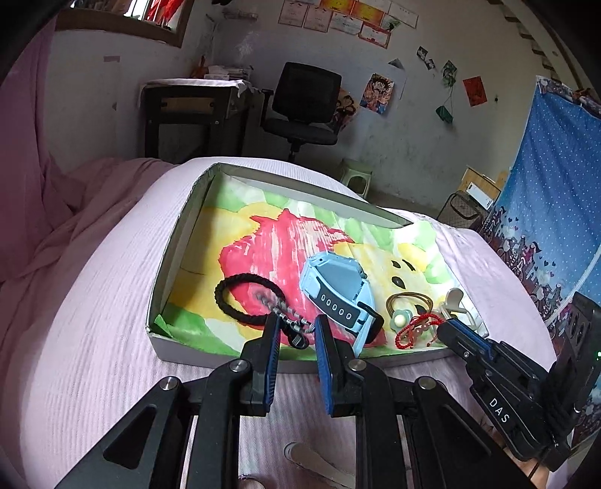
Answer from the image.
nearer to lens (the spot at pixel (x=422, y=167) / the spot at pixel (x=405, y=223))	the spot at pixel (x=405, y=223)
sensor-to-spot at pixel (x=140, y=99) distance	57.0 cm
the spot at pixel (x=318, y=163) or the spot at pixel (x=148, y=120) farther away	the spot at pixel (x=318, y=163)
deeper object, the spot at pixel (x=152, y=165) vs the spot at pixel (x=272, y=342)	the spot at pixel (x=152, y=165)
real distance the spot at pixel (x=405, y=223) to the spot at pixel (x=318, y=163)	182.5 cm
